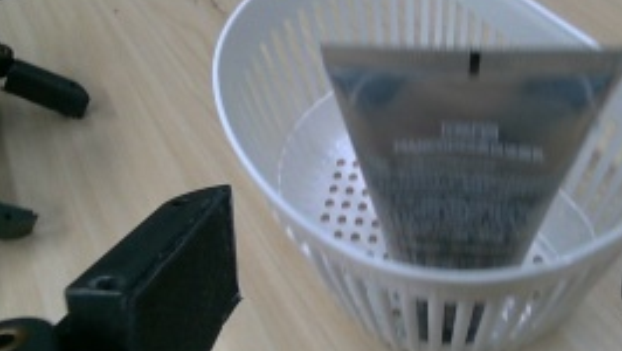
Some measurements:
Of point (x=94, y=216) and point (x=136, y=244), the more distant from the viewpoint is point (x=94, y=216).
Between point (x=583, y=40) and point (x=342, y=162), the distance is 14 cm.
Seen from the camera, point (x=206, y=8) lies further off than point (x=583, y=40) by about 22 cm.
